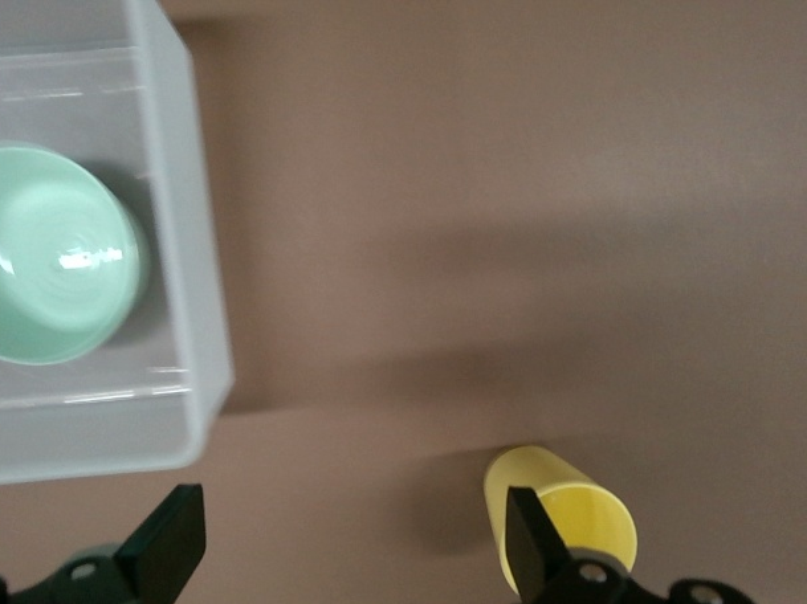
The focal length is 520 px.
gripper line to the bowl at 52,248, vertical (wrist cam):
Up 0.096 m
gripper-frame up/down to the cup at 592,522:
Down 0.075 m
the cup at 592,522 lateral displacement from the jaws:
Right 0.138 m
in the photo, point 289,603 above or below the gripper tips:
Below
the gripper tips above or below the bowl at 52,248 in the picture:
Below
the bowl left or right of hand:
Left
